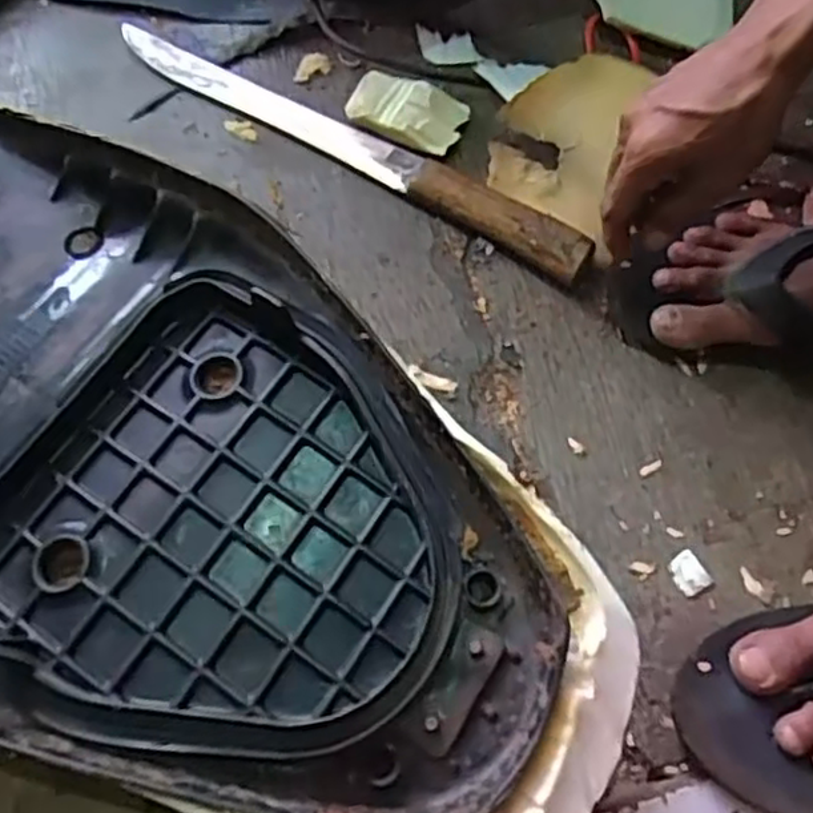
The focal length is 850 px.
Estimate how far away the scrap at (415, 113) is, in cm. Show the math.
Edge pixels: (352, 90), (460, 138)
True span ~ 9.2 cm
Span in the image = sqrt((460 - 352)**2 + (138 - 90)**2) = 118 px
Distance from the camera = focal length * true span / span in the image = 850 * 9.2 / 118 = 66.3 cm
